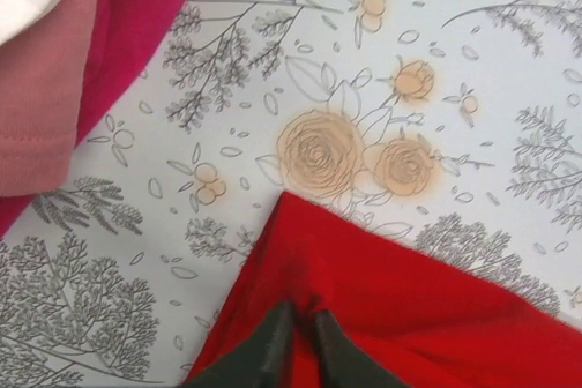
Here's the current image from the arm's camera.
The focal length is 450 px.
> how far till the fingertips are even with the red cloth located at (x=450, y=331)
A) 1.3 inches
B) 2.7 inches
A
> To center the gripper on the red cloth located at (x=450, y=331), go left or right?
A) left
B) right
B
